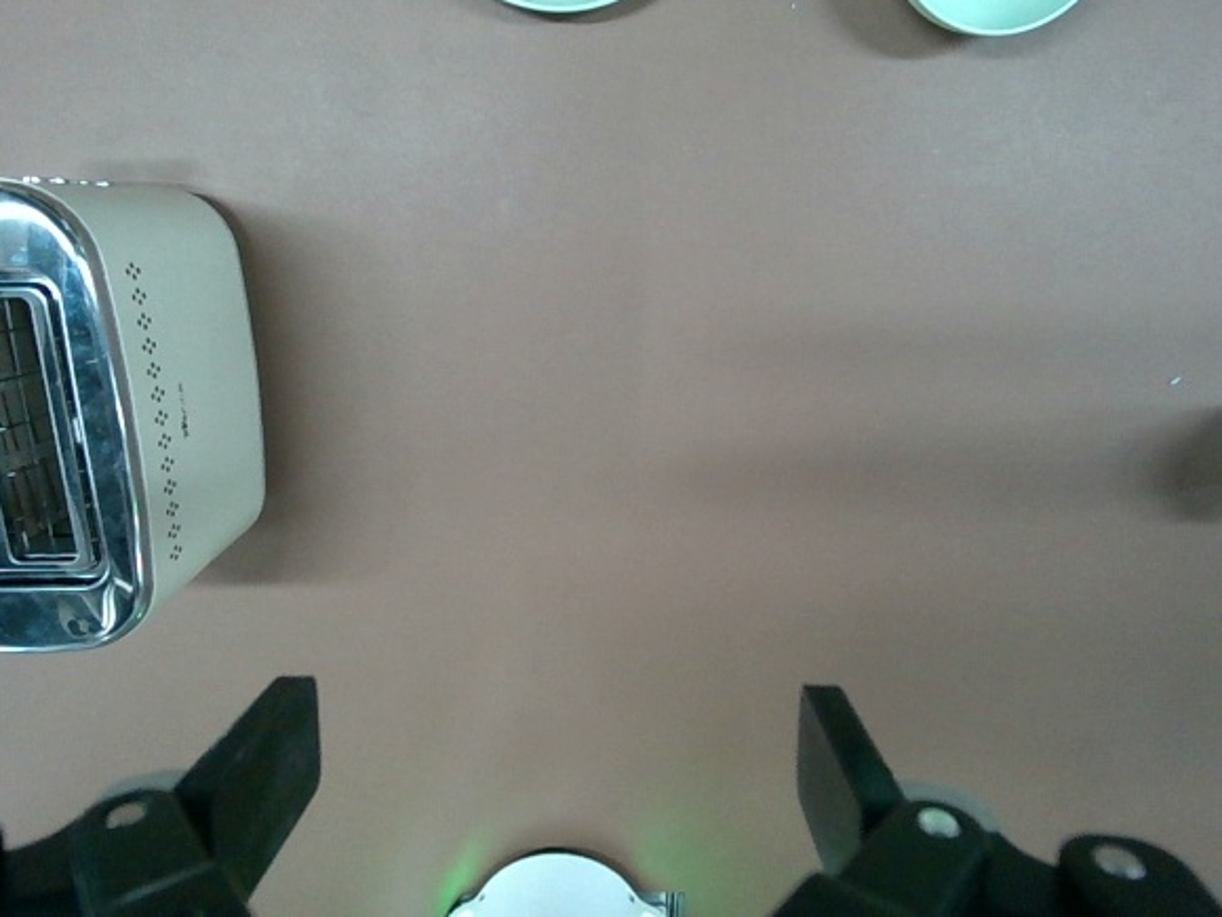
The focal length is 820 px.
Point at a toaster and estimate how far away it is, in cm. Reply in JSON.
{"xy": [91, 338], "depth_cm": 40.5}
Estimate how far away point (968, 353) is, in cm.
58.4
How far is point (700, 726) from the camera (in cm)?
65.9
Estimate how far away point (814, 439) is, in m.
0.599
